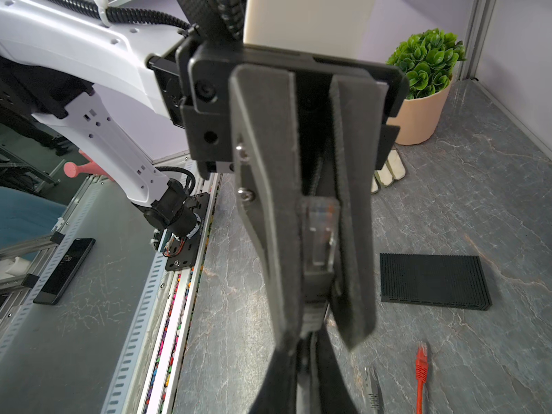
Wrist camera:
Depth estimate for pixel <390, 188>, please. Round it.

Around 0.46 m

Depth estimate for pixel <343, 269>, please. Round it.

Around 0.06 m

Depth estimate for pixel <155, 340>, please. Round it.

Around 0.48 m

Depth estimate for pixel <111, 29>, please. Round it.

Around 0.21 m

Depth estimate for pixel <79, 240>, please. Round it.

Around 0.73 m

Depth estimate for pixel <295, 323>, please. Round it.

Around 0.06 m

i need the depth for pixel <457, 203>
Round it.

Around 0.39 m

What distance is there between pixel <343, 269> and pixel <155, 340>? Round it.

Around 0.53 m

